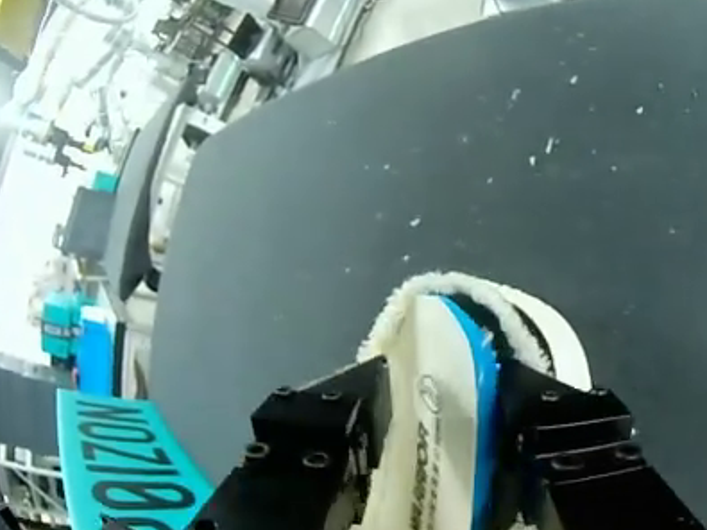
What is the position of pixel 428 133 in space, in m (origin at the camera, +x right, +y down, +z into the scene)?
(0.038, -0.069, 0.187)

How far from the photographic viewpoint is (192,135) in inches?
44.46

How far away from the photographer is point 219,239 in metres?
0.337

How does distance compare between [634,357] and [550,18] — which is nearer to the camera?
[634,357]

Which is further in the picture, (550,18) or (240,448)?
(240,448)

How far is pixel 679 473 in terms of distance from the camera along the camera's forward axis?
3.14 inches

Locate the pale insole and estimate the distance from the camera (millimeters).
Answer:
(417, 452), 114 millimeters

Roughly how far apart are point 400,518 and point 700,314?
13.1 cm

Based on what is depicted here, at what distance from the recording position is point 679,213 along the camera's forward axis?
0.318 ft

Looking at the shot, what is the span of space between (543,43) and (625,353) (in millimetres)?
152

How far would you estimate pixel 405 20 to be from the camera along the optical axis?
1.398 m

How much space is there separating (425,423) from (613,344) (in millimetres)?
71

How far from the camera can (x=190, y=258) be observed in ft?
1.254

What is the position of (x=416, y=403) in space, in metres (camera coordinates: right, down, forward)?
(0.019, 0.045, 0.117)

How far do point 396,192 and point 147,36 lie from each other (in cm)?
374.7

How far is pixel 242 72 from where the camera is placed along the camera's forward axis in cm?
200.3

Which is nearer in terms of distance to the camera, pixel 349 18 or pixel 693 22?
pixel 693 22

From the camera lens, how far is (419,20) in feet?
4.365
